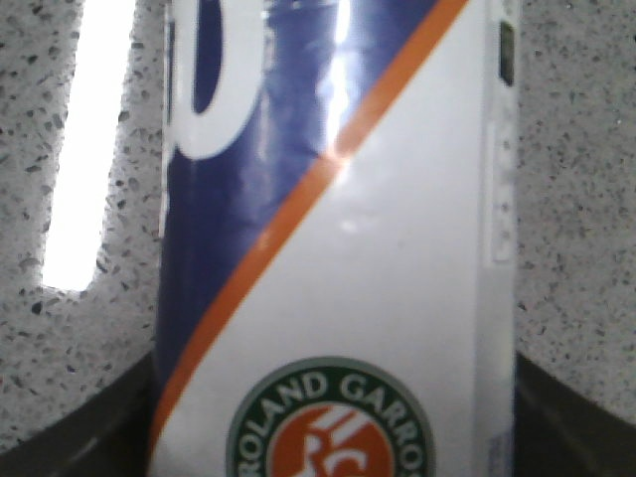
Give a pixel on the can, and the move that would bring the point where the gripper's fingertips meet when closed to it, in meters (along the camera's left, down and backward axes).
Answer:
[338,249], offset (-0.001, -0.029, 0.056)

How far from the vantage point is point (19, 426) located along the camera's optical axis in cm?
11.5

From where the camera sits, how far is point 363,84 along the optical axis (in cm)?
6.1

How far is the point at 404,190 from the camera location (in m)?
0.063

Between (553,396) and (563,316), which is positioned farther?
(563,316)

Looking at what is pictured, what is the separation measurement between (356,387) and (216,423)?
0.063 feet

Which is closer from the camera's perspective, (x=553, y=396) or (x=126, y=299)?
(x=553, y=396)

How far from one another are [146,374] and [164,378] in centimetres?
1.9

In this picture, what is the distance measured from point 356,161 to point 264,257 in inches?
0.67

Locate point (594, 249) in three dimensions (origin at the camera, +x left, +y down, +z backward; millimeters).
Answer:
(-87, 7, -157)

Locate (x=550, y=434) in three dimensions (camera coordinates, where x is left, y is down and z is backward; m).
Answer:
(-0.031, 0.028, -0.067)

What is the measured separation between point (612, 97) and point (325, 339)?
0.146m

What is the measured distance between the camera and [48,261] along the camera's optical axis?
0.117m

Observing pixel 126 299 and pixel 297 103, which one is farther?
pixel 126 299

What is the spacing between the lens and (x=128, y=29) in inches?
4.75

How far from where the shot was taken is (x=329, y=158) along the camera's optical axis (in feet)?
0.201

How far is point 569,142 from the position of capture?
154 millimetres

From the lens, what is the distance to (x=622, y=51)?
160 mm
